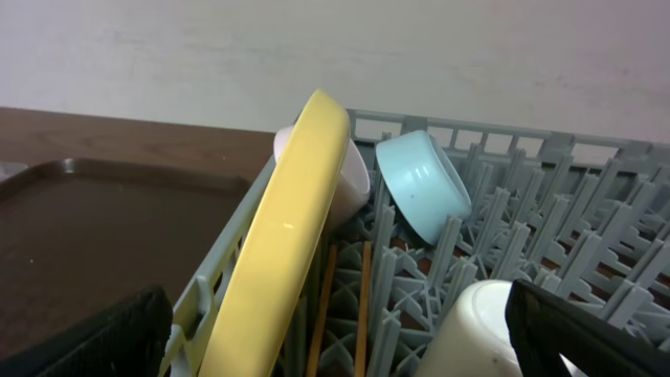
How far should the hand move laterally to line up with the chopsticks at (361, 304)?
Right: 2.3 cm.
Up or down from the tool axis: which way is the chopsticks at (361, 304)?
Down.
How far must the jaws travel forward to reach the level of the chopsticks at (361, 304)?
About 14.1 cm.
